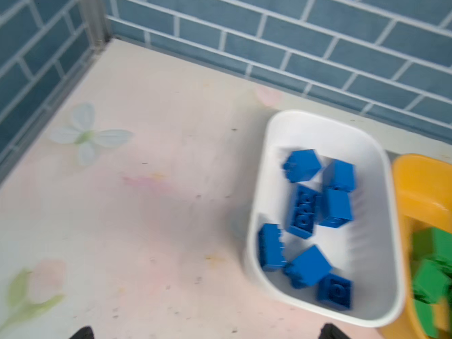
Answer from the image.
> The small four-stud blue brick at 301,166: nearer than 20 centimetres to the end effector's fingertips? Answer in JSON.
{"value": false}
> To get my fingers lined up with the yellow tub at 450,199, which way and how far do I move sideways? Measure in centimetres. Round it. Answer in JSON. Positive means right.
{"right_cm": 37}
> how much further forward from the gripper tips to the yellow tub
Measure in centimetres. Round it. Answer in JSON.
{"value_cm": 24}
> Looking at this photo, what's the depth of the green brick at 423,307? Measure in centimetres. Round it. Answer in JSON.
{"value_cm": 26}
